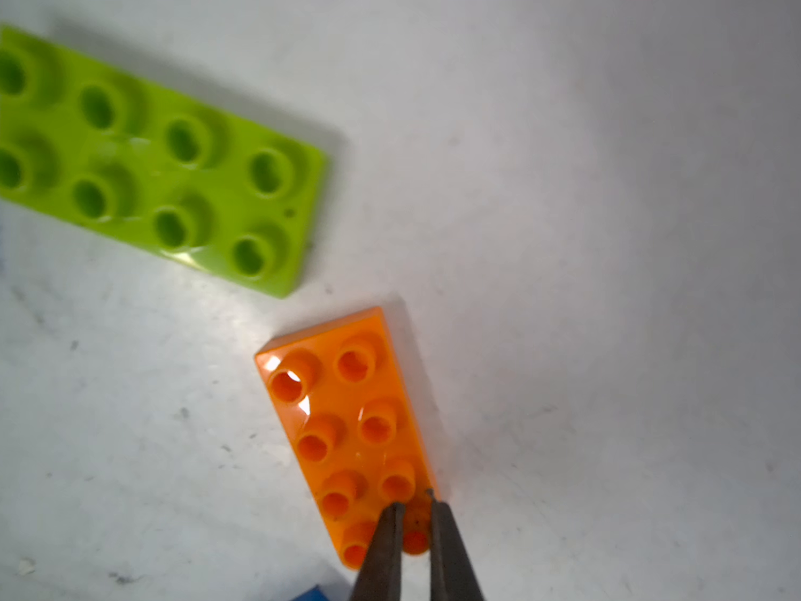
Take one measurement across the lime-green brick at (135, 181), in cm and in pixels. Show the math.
Real size ≈ 3.1 cm
Edges: (113, 238), (171, 89)
Apparent size = √((171 − 113)² + (238 − 89)²) = 160 px
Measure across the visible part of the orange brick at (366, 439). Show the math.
Real size ≈ 2.9 cm
Edges: (298, 461), (416, 424)
Apparent size = √((416 − 298)² + (461 − 424)²) = 124 px
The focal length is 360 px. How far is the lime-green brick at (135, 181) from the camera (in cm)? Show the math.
Depth = focal length × real size ÷ apparent size = 360 × 3.1 ÷ 160 = 7.0 cm
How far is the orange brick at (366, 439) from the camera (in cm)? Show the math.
Depth = focal length × real size ÷ apparent size = 360 × 2.9 ÷ 124 = 8.4 cm
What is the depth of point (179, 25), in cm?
7.6
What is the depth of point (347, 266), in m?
0.089
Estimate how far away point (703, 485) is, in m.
0.109
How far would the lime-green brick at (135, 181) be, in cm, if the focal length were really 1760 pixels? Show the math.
Depth = focal length × real size ÷ apparent size = 1760 × 3.1 ÷ 160 = 34.1 cm
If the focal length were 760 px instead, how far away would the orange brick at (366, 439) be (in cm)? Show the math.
Depth = focal length × real size ÷ apparent size = 760 × 2.9 ÷ 124 = 17.8 cm
